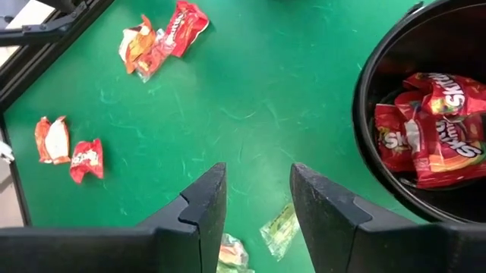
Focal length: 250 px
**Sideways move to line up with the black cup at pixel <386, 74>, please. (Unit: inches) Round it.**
Right 5 in.

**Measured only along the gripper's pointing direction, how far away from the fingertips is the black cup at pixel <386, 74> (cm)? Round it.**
12 cm.

